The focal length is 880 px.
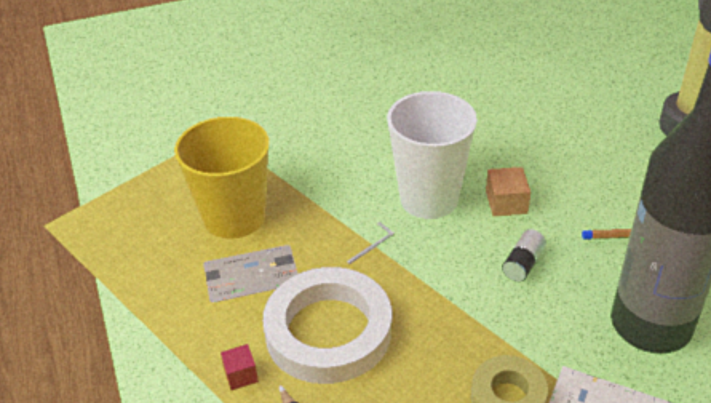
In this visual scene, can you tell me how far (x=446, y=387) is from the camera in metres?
0.756

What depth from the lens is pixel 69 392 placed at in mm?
1858

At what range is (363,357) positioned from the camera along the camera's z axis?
2.476 ft

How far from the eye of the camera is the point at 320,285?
0.818 meters

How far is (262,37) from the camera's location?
1.172m

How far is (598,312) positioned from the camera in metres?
0.810

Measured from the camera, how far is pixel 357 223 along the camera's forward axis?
0.908m

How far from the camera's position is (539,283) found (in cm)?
83.9
